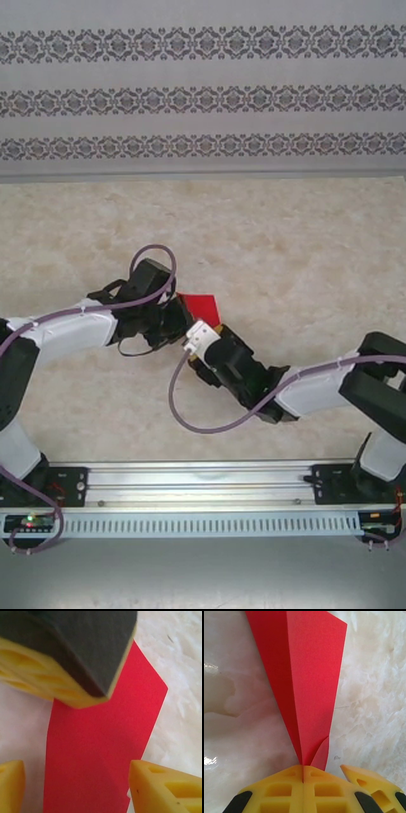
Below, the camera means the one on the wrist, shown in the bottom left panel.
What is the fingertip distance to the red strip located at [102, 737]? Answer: 4.9 centimetres
